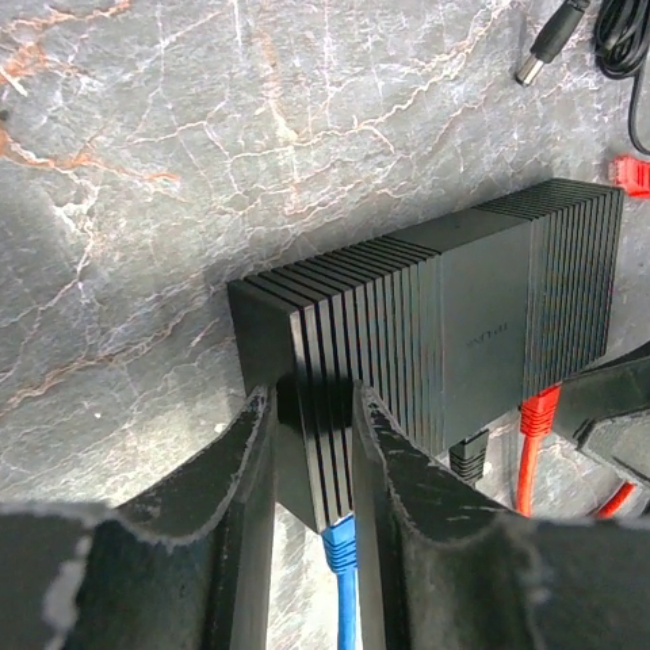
- In a horizontally flipped, selfie-style version of this photo, is the black ribbed switch box at 450,312 on the left or right?
= left
- Starting from the centre of the picture, which direction leads toward the black ribbed switch box at 450,312, left or right?
= right
- Suppose you stand behind the camera facing the same way. Which shoulder, left or right, is the black plug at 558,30 closer to?
= right
